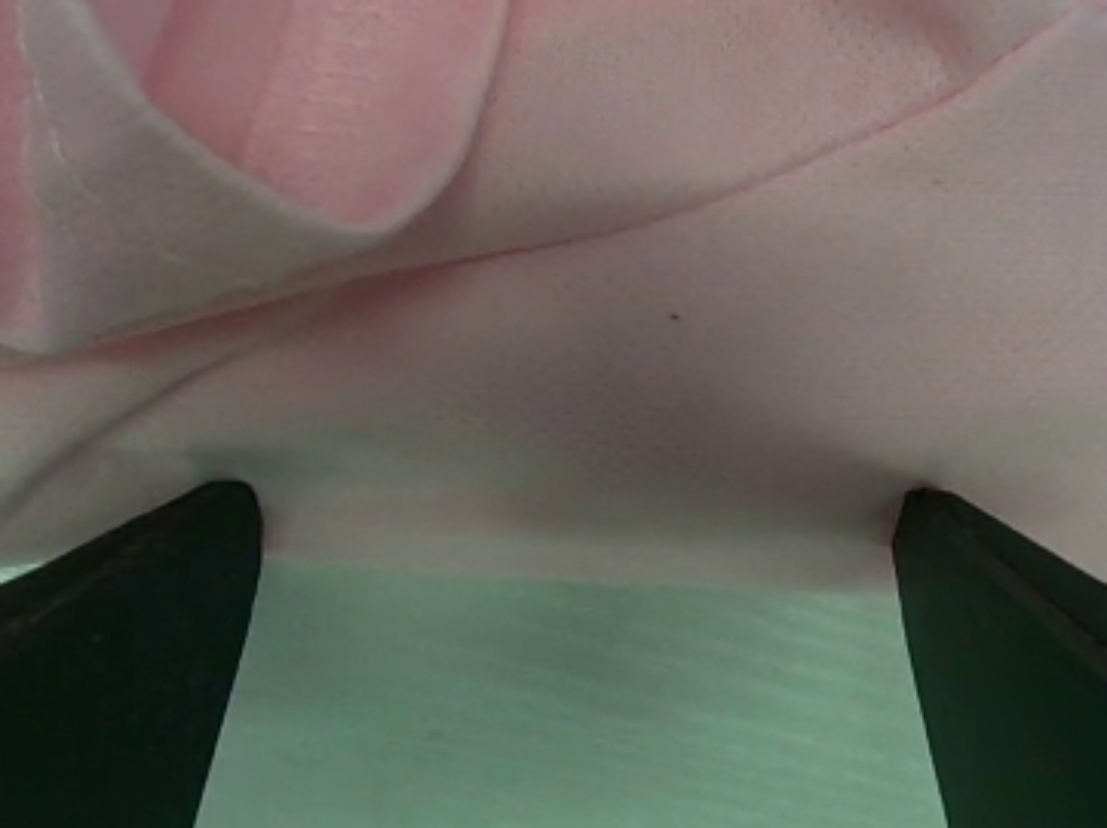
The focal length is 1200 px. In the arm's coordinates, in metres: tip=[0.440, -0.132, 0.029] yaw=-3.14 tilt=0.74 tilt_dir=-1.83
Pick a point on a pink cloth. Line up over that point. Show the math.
Pink cloth: at (593, 99)
Spot straight below the gripper: (561, 494)
Gap right in the image ~ 0.002 m
Gap up in the image ~ 0.050 m
Image right, in the arm's axes = (cos(yaw), sin(yaw)) = (cos(-3.14), sin(-3.14)) = (-1.000, -0.002)
Image up, in the arm's axes = (-sin(yaw), cos(yaw)) = (0.002, -1.000)
Move = gap right * image right + gap up * image up = 0.002 * (-1.000, -0.002) + 0.050 * (0.002, -1.000) = (-0.002, -0.050) m
Target = tip + move = (0.440, -0.132) + (-0.002, -0.050) = (0.438, -0.182) m
Length of the move = sqrt((-0.002)**2 + (-0.050)**2) = 0.050 m
Lined up before the move (within 0.02 m)? 0.050 >= 0.02, so no
